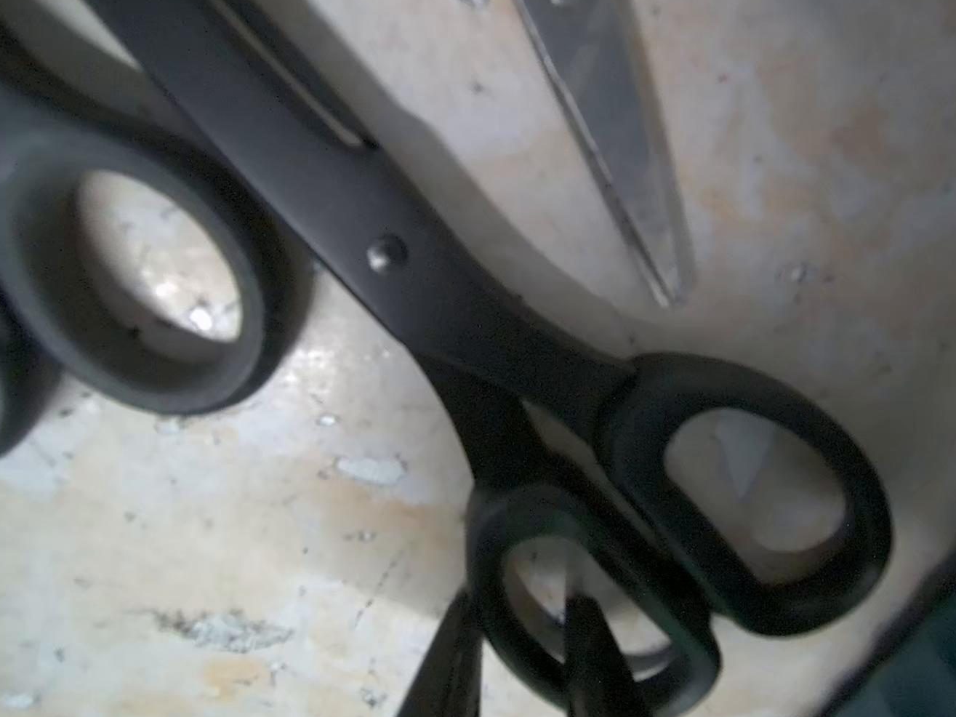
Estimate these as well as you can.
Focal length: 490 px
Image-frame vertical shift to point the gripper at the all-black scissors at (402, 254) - Up
